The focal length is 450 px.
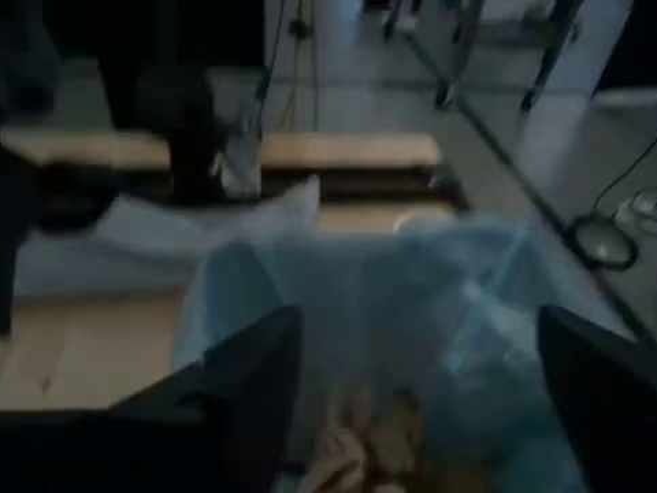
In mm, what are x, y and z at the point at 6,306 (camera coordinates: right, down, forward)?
(-161, 30, 239)

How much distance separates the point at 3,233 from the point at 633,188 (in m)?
2.526

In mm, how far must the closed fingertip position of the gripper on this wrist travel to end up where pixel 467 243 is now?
154

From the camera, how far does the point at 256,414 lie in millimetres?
78

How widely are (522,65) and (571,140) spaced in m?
0.944

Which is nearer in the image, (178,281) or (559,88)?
(178,281)

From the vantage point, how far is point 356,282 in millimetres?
253

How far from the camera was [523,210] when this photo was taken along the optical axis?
6.169 ft

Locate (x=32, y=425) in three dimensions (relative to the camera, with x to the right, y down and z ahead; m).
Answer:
(-0.024, 0.014, 0.038)

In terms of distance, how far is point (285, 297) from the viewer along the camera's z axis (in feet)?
0.824

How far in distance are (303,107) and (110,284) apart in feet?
6.734

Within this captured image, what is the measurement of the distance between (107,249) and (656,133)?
3.182 m

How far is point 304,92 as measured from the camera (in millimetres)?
2494

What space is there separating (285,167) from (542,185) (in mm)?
1749

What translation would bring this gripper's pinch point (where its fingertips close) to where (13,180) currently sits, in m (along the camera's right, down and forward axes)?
(-0.193, -0.055, 0.153)

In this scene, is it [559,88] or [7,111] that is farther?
[559,88]

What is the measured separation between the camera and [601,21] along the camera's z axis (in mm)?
3128

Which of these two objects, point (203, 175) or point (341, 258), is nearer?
point (341, 258)

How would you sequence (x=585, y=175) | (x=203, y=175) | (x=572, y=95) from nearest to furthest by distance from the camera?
(x=203, y=175), (x=585, y=175), (x=572, y=95)

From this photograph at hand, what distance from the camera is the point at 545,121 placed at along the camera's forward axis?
8.323ft

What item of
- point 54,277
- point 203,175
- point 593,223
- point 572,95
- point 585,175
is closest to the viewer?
point 54,277

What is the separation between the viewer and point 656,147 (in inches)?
95.77

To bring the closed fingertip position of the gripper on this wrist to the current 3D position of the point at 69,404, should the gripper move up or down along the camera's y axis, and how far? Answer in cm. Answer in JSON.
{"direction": "down", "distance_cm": 11.8}

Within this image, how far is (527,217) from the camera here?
72.80 inches

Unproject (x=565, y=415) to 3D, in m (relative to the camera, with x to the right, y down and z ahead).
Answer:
(0.049, 0.035, 0.086)

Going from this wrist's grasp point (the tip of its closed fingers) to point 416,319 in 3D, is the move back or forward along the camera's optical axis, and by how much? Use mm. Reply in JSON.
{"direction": "forward", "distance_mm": 157}

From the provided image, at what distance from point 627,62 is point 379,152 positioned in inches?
114.46
